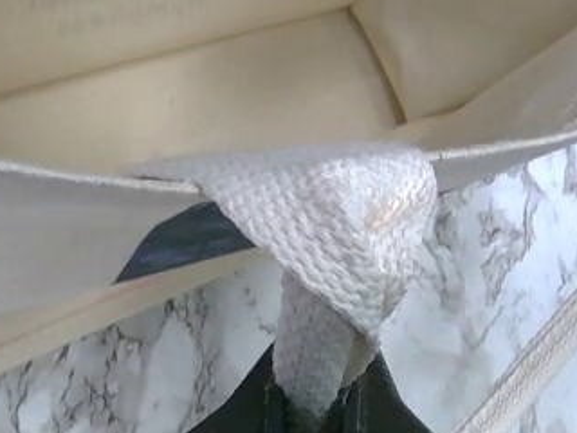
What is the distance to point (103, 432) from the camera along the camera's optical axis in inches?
13.72

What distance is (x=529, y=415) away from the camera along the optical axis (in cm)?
42.3

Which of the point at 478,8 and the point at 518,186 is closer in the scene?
the point at 478,8

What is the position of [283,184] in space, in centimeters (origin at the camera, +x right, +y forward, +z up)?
(0.0, 9.4, 0.4)

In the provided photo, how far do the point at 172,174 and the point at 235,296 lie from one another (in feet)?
0.982

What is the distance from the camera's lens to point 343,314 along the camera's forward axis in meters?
0.095

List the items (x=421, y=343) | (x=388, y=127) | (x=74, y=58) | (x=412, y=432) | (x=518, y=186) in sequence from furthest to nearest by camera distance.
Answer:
(x=518, y=186)
(x=388, y=127)
(x=421, y=343)
(x=74, y=58)
(x=412, y=432)

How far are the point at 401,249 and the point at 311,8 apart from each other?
368mm

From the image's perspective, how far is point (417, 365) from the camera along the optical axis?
0.412m

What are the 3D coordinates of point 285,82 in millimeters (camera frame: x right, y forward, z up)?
(-1, 438, 81)

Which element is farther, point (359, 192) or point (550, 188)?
point (550, 188)

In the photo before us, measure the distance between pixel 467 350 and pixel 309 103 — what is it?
0.181 m

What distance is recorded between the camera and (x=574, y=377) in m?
0.443

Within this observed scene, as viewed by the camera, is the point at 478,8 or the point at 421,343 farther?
the point at 421,343

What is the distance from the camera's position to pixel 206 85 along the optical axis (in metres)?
0.421

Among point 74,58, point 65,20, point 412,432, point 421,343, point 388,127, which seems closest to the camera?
point 412,432

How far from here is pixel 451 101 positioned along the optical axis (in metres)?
0.407

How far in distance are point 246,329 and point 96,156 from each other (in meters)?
0.121

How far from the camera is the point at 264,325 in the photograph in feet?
1.290

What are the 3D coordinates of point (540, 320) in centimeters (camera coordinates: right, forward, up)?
(16.7, 45.2, -6.9)

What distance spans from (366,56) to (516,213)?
0.148 meters

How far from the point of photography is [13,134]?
1.223ft

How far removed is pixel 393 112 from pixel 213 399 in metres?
0.209
